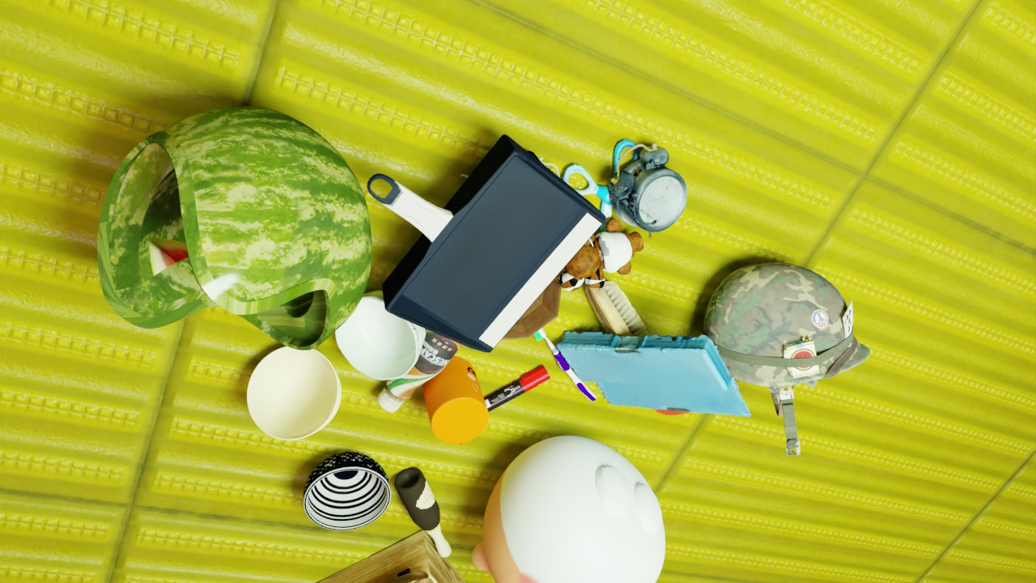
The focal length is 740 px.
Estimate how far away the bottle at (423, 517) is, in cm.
115.4
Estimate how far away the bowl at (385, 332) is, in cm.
94.3
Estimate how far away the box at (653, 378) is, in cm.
102.9
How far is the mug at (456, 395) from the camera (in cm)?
102.5
